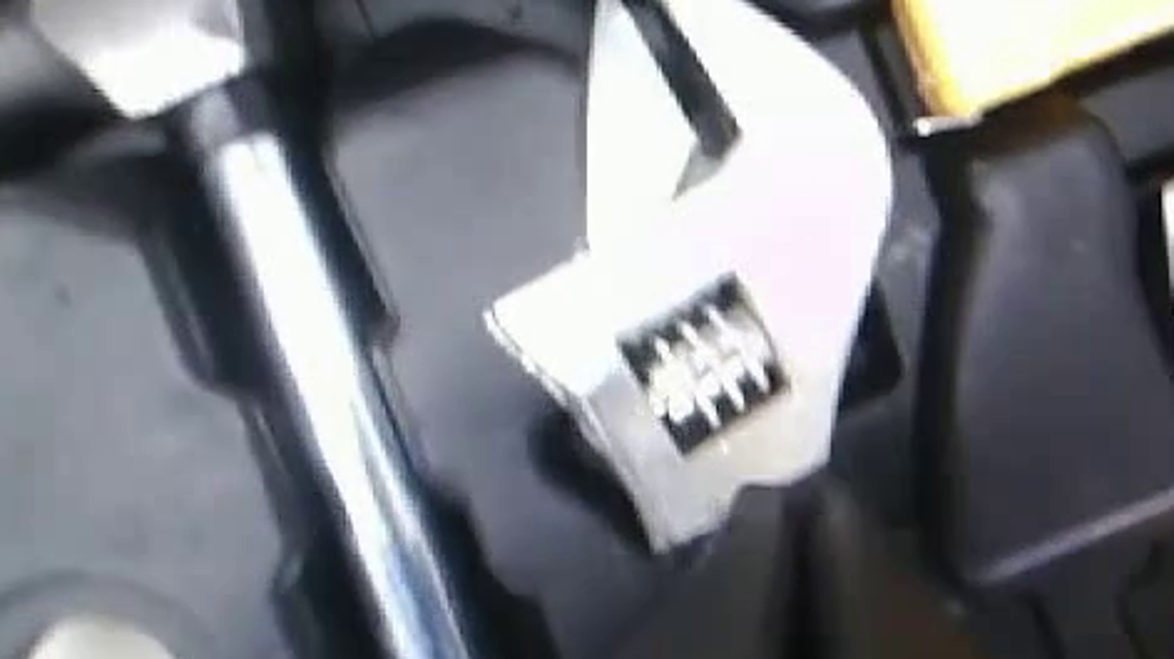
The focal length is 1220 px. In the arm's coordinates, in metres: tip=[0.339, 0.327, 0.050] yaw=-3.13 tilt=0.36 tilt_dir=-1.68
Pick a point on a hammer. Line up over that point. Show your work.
Hammer: pixel (138, 11)
Spot straight below the gripper: (766, 548)
Error right in the picture ≈ -0.071 m
Error up in the picture ≈ 0.060 m
Picture right, in the arm's axes = (cos(yaw), sin(yaw)) = (cos(-3.13), sin(-3.13)) = (-1.000, -0.012)
Picture up, in the arm's axes = (-sin(yaw), cos(yaw)) = (0.012, -1.000)
Move = error right × picture right + error up × picture up = -0.071 × (-1.000, -0.012) + 0.060 × (0.012, -1.000) = (0.072, -0.059) m
Goal = tip + move = (0.339, 0.327) + (0.072, -0.059) = (0.411, 0.268) m
Distance to move = √(0.072² + (-0.059)²) = 0.093 m
Lined up already (within 0.02 m)? 0.093 ≥ 0.02, so no
